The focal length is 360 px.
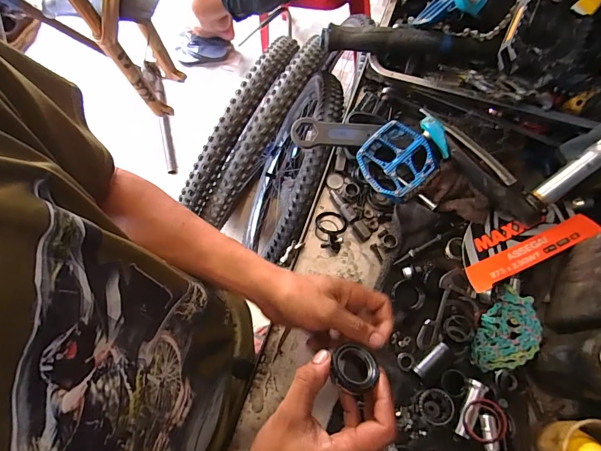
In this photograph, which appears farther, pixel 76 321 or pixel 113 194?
pixel 113 194

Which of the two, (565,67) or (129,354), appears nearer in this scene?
(129,354)

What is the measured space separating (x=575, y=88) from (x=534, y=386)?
1.385 feet

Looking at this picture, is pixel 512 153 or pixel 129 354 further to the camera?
pixel 512 153

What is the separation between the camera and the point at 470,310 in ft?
1.67

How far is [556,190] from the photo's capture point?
1.607ft

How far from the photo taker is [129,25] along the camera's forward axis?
101.1 cm

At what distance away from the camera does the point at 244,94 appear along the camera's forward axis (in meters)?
0.85

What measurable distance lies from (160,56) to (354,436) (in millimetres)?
1189

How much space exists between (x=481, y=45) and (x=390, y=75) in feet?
0.45

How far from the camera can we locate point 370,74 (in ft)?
2.14

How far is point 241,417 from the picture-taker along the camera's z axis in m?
0.48

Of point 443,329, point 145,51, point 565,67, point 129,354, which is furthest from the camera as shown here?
point 145,51

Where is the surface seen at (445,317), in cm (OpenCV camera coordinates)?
(20.3, 12.9, 50.4)

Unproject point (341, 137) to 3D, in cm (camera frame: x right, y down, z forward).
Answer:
(6.4, -13.9, 56.4)

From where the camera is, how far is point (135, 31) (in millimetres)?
1031

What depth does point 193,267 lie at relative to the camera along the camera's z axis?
38.5 centimetres

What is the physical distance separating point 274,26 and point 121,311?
6.001 feet

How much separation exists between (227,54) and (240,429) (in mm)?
1767

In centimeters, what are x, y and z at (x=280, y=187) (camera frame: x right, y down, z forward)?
(-6.4, -12.4, 117.2)

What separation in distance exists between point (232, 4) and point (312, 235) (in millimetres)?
1061

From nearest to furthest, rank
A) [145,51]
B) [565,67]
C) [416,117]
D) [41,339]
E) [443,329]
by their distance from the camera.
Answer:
[41,339], [565,67], [443,329], [416,117], [145,51]

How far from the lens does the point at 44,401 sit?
19.5cm
